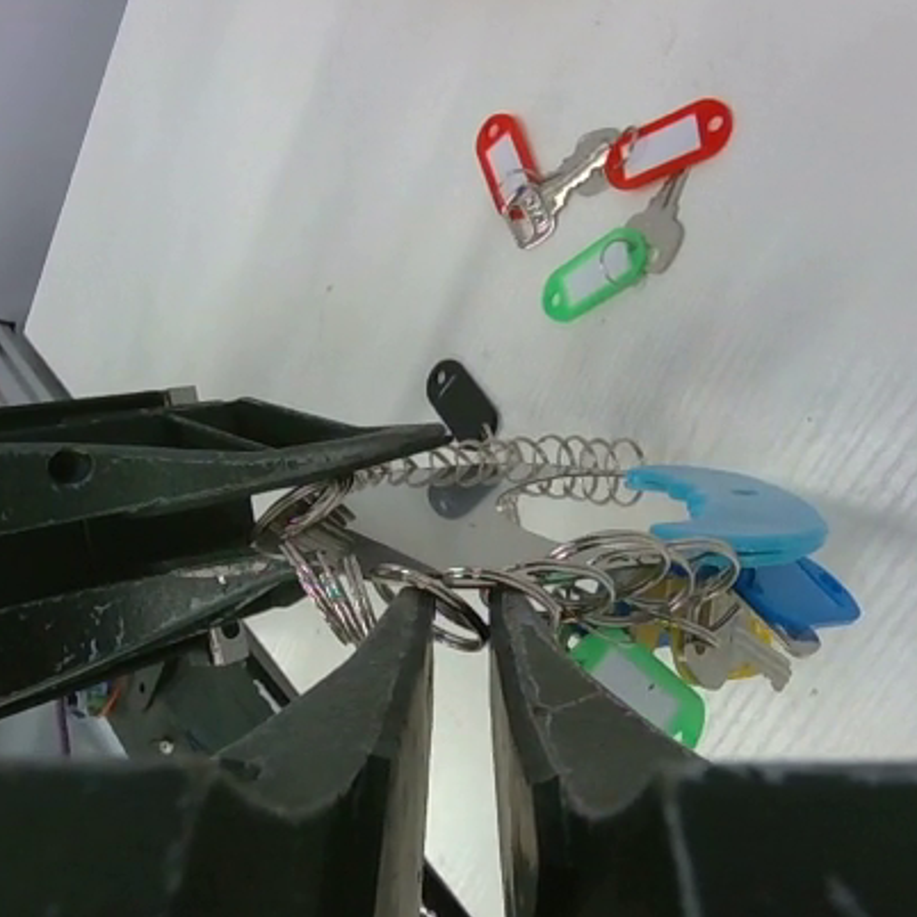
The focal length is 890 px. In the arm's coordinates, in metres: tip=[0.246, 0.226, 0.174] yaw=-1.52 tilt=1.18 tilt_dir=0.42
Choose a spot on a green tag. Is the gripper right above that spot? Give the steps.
Green tag: at (633, 674)
Where the gripper would land: (582, 606)
Gap right in the image: about 0.005 m
Gap up in the image: about -0.013 m
Image right, in the arm's axes = (cos(yaw), sin(yaw)) = (cos(-1.52), sin(-1.52)) = (0.051, -0.999)
Image up, in the arm's axes = (-sin(yaw), cos(yaw)) = (0.999, 0.051)
Move = gap right * image right + gap up * image up = 0.005 * (0.051, -0.999) + (-0.013) * (0.999, 0.051) = (-0.013, -0.006) m
New position = tip + move = (0.246, 0.226) + (-0.013, -0.006) = (0.233, 0.220) m
Length of the move = sqrt((-0.013)^2 + (-0.006)^2) = 0.014 m
Lined up (within 0.02 m)? 0.014 < 0.02, so yes
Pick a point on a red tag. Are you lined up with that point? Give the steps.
Red tag: at (696, 131)
Where the gripper would land: (582, 606)
Gap right in the image: about -0.030 m, after correcting for the viewing angle (in raw pixels, the point is right of the landing spot)
Gap up in the image: about 0.169 m
Image right, in the arm's axes = (cos(yaw), sin(yaw)) = (cos(-1.52), sin(-1.52)) = (0.051, -0.999)
Image up, in the arm's axes = (-sin(yaw), cos(yaw)) = (0.999, 0.051)
Move = gap right * image right + gap up * image up = -0.030 * (0.051, -0.999) + 0.169 * (0.999, 0.051) = (0.167, 0.039) m
New position = tip + move = (0.246, 0.226) + (0.167, 0.039) = (0.413, 0.265) m
Length of the move = sqrt(0.167^2 + 0.039^2) = 0.171 m
Lined up (within 0.02 m)? 0.171 >= 0.02, so no
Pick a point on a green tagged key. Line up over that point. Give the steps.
Green tagged key: at (605, 268)
Where the gripper would land: (582, 606)
Gap right in the image: about -0.067 m, after correcting for the viewing angle (in raw pixels, the point is right of the landing spot)
Gap up in the image: about 0.128 m
Image right, in the arm's axes = (cos(yaw), sin(yaw)) = (cos(-1.52), sin(-1.52)) = (0.051, -0.999)
Image up, in the arm's axes = (-sin(yaw), cos(yaw)) = (0.999, 0.051)
Move = gap right * image right + gap up * image up = -0.067 * (0.051, -0.999) + 0.128 * (0.999, 0.051) = (0.124, 0.073) m
New position = tip + move = (0.246, 0.226) + (0.124, 0.073) = (0.370, 0.299) m
Length of the move = sqrt(0.124^2 + 0.073^2) = 0.144 m
Already lined up (within 0.02 m)? 0.144 >= 0.02, so no
